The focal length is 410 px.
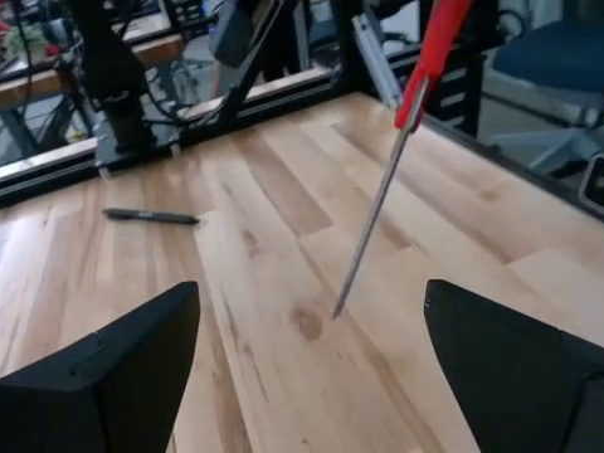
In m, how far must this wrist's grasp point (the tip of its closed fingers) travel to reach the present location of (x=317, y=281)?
0.239

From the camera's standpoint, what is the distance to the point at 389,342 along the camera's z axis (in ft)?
0.940

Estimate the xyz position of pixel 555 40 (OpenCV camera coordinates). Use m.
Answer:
(0.957, -0.702, 1.583)

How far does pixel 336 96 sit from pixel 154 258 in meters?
0.416

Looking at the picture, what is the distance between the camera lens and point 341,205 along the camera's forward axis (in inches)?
16.85

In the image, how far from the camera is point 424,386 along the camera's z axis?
0.844 ft

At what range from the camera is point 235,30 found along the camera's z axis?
21.2 centimetres

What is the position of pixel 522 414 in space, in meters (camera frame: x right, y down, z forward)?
(0.039, 0.033, 0.073)

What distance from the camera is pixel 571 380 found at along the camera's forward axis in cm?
6.3

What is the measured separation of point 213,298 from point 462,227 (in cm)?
22.8

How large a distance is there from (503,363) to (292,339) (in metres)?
0.236

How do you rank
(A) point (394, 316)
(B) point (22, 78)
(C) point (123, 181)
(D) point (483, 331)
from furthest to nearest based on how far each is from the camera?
1. (B) point (22, 78)
2. (C) point (123, 181)
3. (A) point (394, 316)
4. (D) point (483, 331)

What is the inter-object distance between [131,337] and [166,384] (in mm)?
16

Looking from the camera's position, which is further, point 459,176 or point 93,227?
point 93,227

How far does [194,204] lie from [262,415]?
0.289 meters

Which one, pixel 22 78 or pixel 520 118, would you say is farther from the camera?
pixel 520 118

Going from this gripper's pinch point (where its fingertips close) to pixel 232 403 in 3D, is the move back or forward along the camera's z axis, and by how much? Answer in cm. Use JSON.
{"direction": "forward", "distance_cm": 15.9}

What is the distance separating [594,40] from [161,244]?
176.0 cm

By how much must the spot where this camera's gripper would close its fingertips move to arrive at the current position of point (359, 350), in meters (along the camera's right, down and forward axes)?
(0.035, 0.067, 0.176)

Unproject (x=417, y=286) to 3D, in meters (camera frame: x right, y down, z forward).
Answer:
(0.090, 0.047, 0.324)

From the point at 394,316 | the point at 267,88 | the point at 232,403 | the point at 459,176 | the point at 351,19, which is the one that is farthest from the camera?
the point at 267,88

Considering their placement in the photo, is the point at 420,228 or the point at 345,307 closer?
the point at 345,307

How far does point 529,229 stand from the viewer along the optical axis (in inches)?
13.85

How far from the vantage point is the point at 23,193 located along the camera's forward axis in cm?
57.9

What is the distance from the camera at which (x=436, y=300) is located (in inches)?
4.06

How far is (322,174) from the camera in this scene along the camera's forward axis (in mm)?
485

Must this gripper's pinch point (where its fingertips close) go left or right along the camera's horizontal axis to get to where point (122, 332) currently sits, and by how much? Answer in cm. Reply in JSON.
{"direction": "left", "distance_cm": 3.7}
